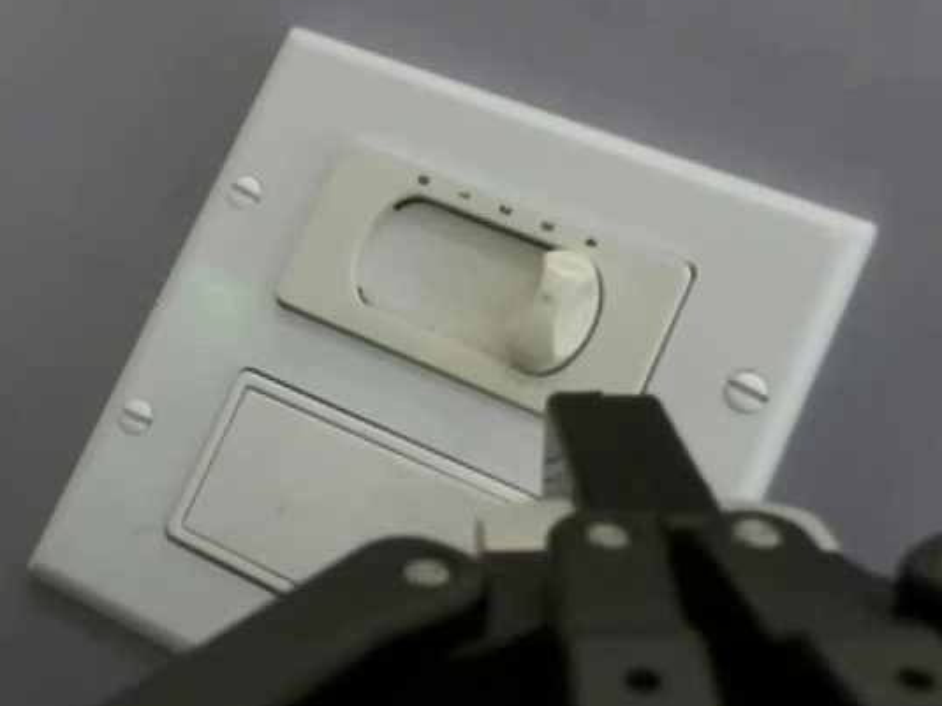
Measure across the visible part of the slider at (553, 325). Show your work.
Physical size ≈ 2.2 cm
Edge pixels: (532, 374), (585, 253)
Apparent size = sqrt((585 - 532)^2 + (374 - 253)^2) = 132 px
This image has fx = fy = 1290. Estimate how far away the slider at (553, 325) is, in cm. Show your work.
Distance = focal length * physical size / apparent size = 1290 * 2.2 / 132 = 21.5 cm
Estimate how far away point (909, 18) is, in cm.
21.8
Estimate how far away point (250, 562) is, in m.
0.220
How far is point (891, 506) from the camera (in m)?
0.201
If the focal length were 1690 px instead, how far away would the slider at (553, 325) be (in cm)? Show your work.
Distance = focal length * physical size / apparent size = 1690 * 2.2 / 132 = 28.2 cm
